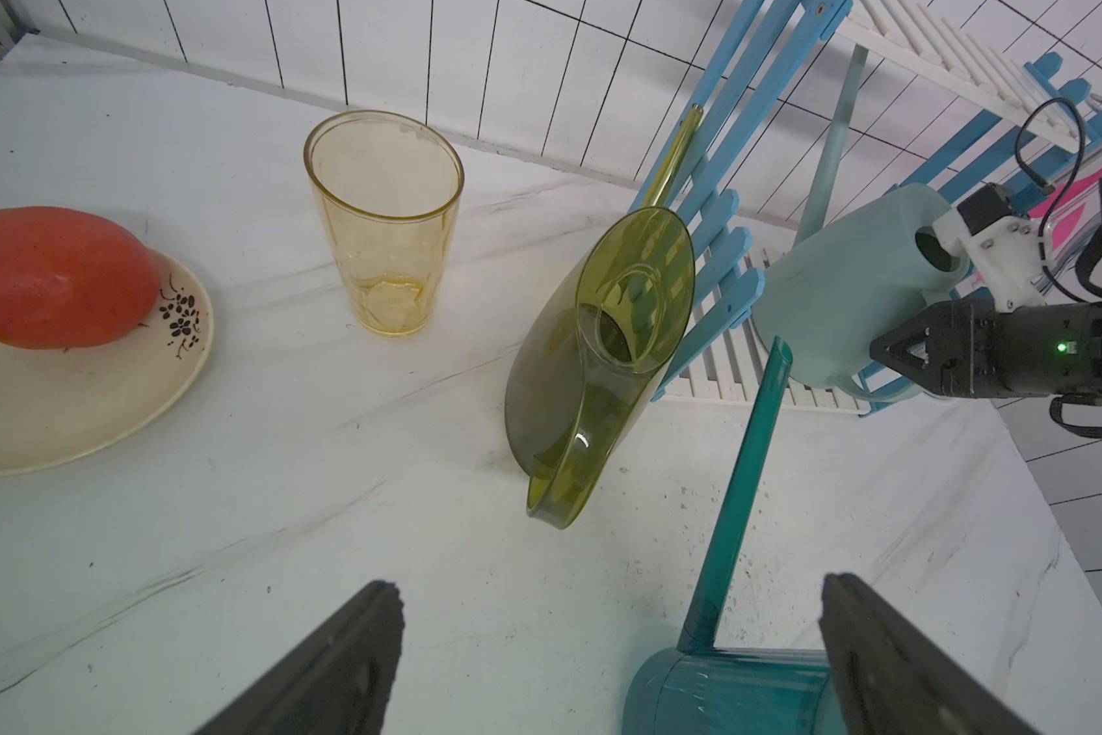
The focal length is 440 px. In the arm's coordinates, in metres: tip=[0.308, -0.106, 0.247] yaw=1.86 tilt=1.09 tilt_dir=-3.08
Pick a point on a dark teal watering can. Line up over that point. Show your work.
Dark teal watering can: at (741, 469)
Where the gripper would land: (446, 627)
Gap right in the image: about 0.136 m
Gap up in the image: about 0.070 m
Image right, in the arm's axes = (cos(yaw), sin(yaw)) = (cos(1.86), sin(1.86)) = (-0.285, 0.958)
Image up, in the arm's axes = (-sin(yaw), cos(yaw)) = (-0.958, -0.285)
Move = gap right * image right + gap up * image up = 0.136 * (-0.285, 0.958) + 0.070 * (-0.958, -0.285) = (-0.106, 0.110) m
Target = tip + move = (0.308, -0.106) + (-0.106, 0.110) = (0.202, 0.004) m
Distance to move = sqrt((-0.106)^2 + 0.110^2) = 0.153 m
Lined up to begin with (within 0.02 m)? 0.153 >= 0.02, so no
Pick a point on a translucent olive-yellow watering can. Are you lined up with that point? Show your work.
Translucent olive-yellow watering can: at (593, 353)
Where the gripper would land: (446, 627)
Gap right in the image: about 0.042 m
Gap up in the image: about 0.120 m
Image right, in the arm's axes = (cos(yaw), sin(yaw)) = (cos(1.86), sin(1.86)) = (-0.285, 0.958)
Image up, in the arm's axes = (-sin(yaw), cos(yaw)) = (-0.958, -0.285)
Move = gap right * image right + gap up * image up = 0.042 * (-0.285, 0.958) + 0.120 * (-0.958, -0.285) = (-0.127, 0.006) m
Target = tip + move = (0.308, -0.106) + (-0.127, 0.006) = (0.181, -0.100) m
Distance to move = sqrt((-0.127)^2 + 0.006^2) = 0.127 m
Lined up (within 0.02 m)? 0.127 >= 0.02, so no
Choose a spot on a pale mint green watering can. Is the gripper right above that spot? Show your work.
Pale mint green watering can: at (842, 293)
Where the gripper would land: (446, 627)
Gap right in the image: about 0.288 m
Gap up in the image: about 0.238 m
Image right, in the arm's axes = (cos(yaw), sin(yaw)) = (cos(1.86), sin(1.86)) = (-0.285, 0.958)
Image up, in the arm's axes = (-sin(yaw), cos(yaw)) = (-0.958, -0.285)
Move = gap right * image right + gap up * image up = 0.288 * (-0.285, 0.958) + 0.238 * (-0.958, -0.285) = (-0.310, 0.208) m
Target = tip + move = (0.308, -0.106) + (-0.310, 0.208) = (-0.002, 0.102) m
Distance to move = sqrt((-0.310)^2 + 0.208^2) = 0.373 m
Lined up (within 0.02 m)? 0.373 >= 0.02, so no
